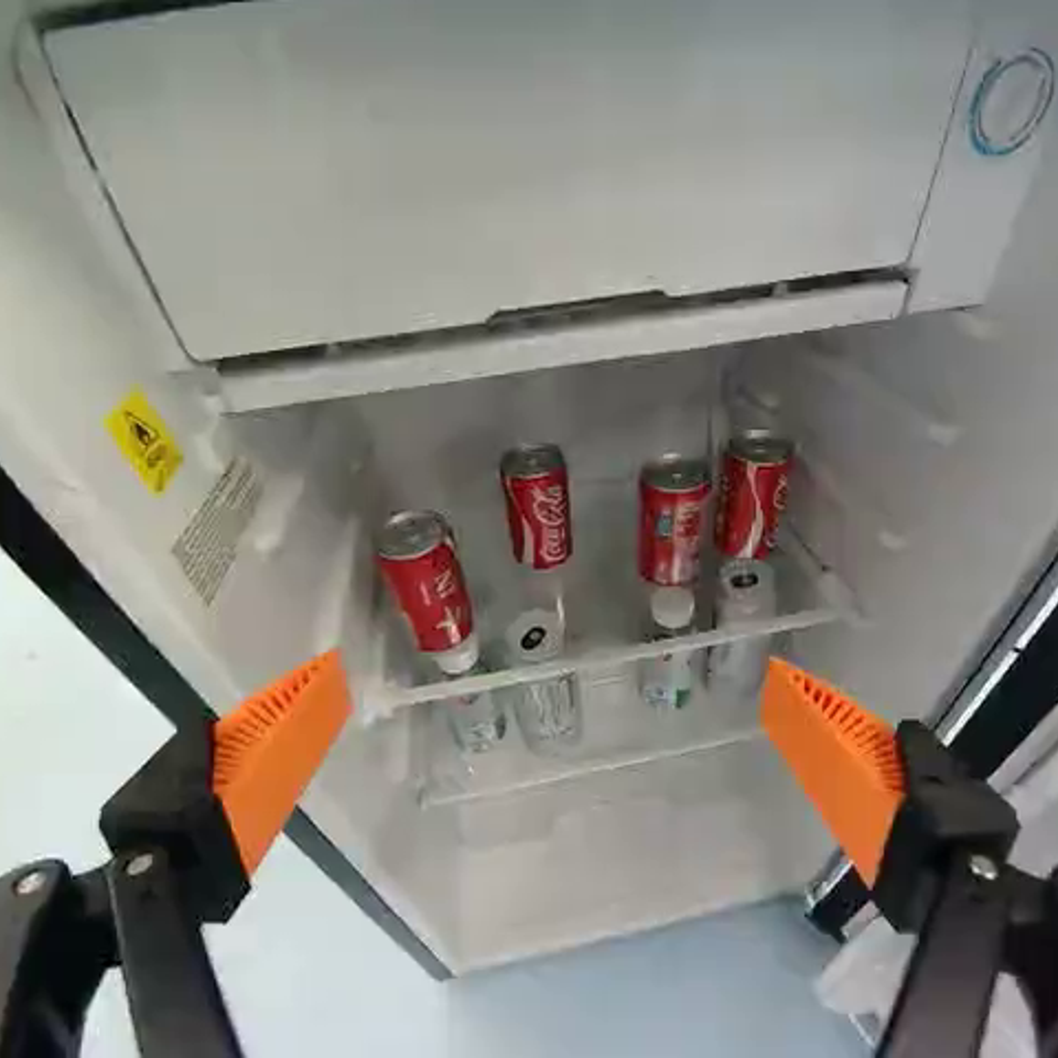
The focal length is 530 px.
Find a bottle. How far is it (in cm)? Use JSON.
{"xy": [668, 673], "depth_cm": 52.0}
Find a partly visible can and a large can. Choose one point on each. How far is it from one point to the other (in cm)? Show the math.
Partly visible can: at (532, 468), depth ≈ 43.2 cm
Large can: at (675, 483), depth ≈ 40.2 cm
Offset in the image plane ≈ 11.2 cm
Depth offset = 43.2 − 40.2 = 3.0 cm
Straight-line distance = √(offset in the image plane² + depth offset²) = √(11.2² + 3.0²) = 11.6 cm
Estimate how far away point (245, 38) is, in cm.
15.9
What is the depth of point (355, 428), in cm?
47.9
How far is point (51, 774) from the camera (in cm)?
78.0
